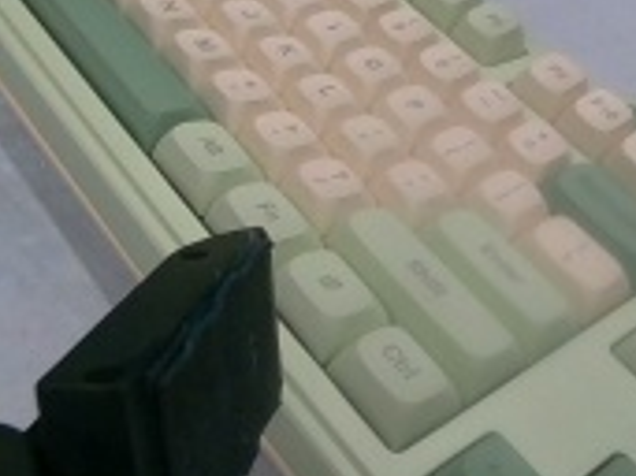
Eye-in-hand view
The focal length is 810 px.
nearer the camera? the keyboard at (444, 202) or point (567, 410)
Point (567, 410)
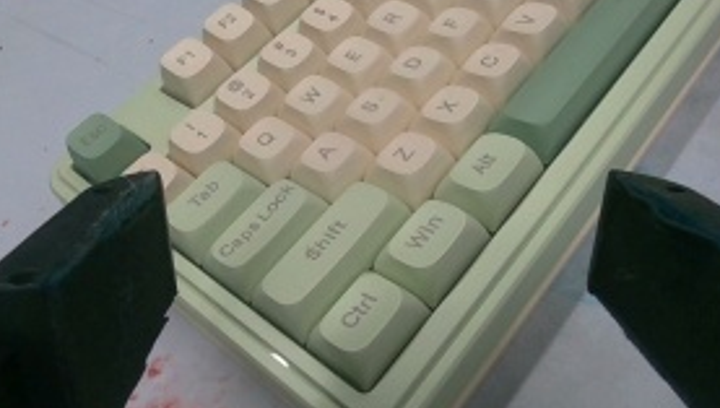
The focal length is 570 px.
nearer the camera? the Ctrl key at (362, 320) or point (632, 242)
Point (632, 242)
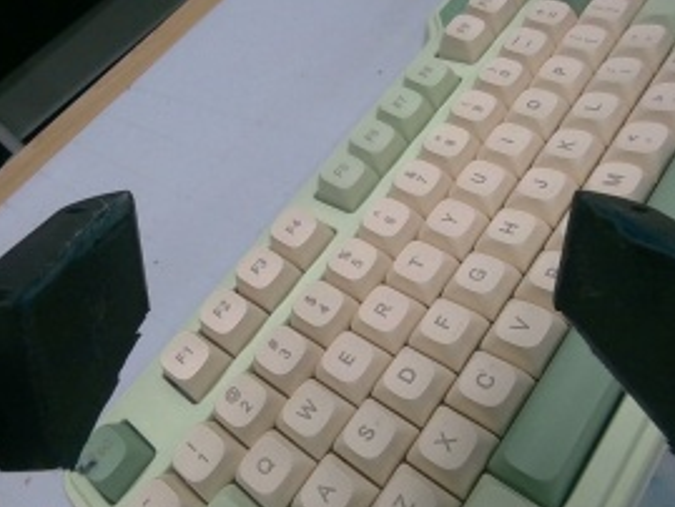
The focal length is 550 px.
nearer the camera? point (101, 61) or point (309, 244)
Point (309, 244)
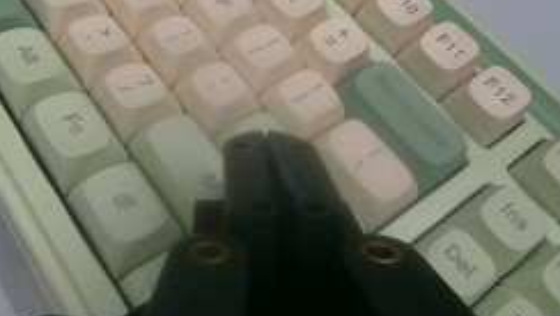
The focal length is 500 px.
nearer the camera? point (382, 143) or point (239, 271)
Point (239, 271)
